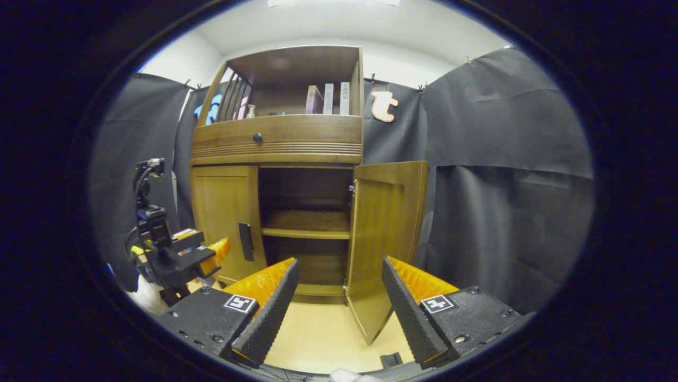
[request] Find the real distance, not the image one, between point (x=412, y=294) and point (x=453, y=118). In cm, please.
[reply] About 104.5 centimeters
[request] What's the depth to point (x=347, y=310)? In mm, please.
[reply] About 514 millimeters
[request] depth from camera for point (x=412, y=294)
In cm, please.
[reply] About 8.5 centimeters
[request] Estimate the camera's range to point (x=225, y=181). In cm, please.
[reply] About 42.4 centimeters
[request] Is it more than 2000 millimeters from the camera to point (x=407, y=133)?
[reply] No
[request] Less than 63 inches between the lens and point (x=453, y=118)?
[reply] Yes
